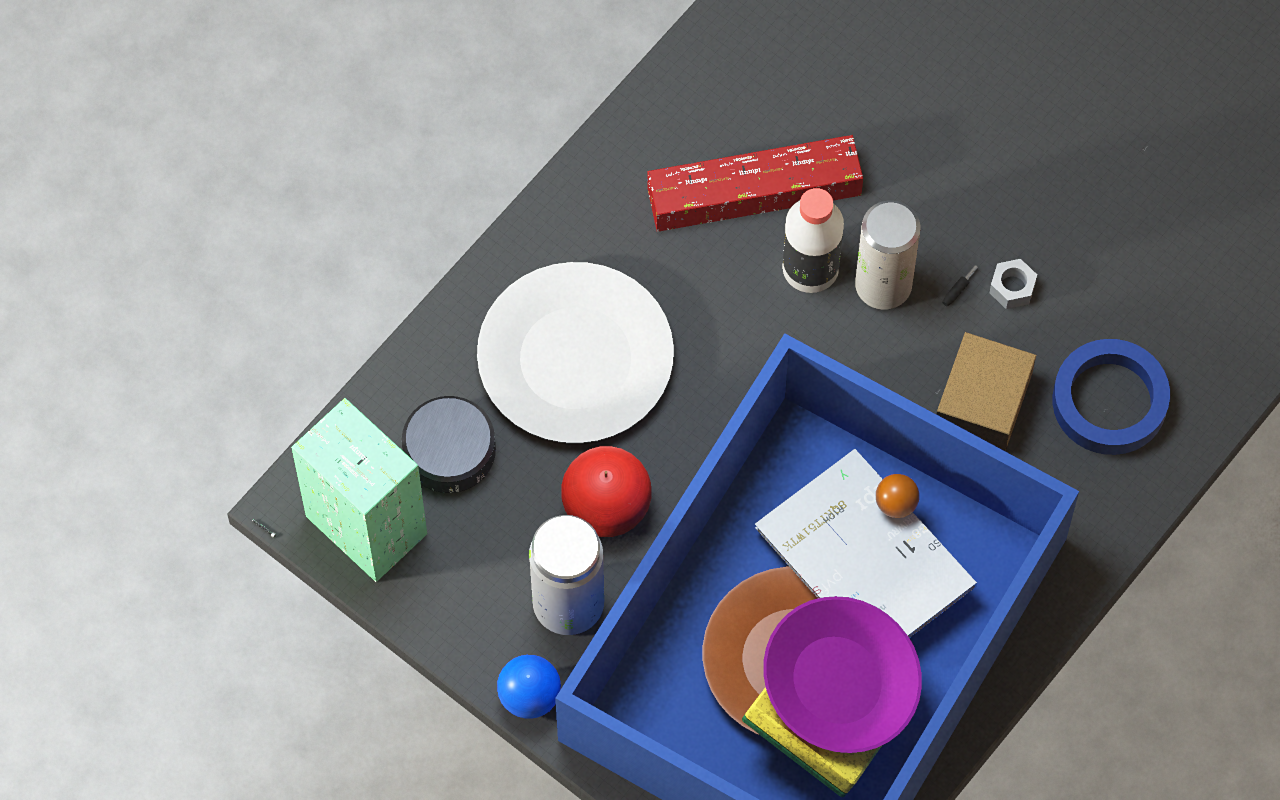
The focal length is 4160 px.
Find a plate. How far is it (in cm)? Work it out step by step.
Position in the image: (842, 674)
Endpoints: (785, 616), (899, 731)
Apparent size = √((899 − 785)² + (731 − 616)²) = 162 px
Actual size ≈ 14.2 cm
Depth = focal length × actual size / apparent size = 4160 × 14.2 / 162 = 364.6 cm
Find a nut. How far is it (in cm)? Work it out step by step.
Position in the image: (1013, 271)
Endpoints: (1005, 308), (1020, 259)
Apparent size = √((1020 − 1005)² + (308 − 259)²) = 51 px
Actual size ≈ 5.0 cm
Depth = focal length × actual size / apparent size = 4160 × 5.0 / 51 = 407.8 cm
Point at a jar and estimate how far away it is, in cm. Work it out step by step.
Position in the image: (567, 575)
Endpoints: (531, 576), (603, 573)
Apparent size = √((603 − 531)² + (576 − 573)²) = 72 px
Actual size ≈ 6.3 cm
Depth = focal length × actual size / apparent size = 4160 × 6.3 / 72 = 364.0 cm
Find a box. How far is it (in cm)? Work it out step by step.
Position in the image: (986, 388)
Endpoints: (970, 432), (1001, 344)
Apparent size = √((1001 − 970)² + (432 − 344)²) = 93 px
Actual size ≈ 8.8 cm
Depth = focal length × actual size / apparent size = 4160 × 8.8 / 93 = 393.6 cm
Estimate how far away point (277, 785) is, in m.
4.591
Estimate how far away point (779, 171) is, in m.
3.886
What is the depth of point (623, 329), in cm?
386.2
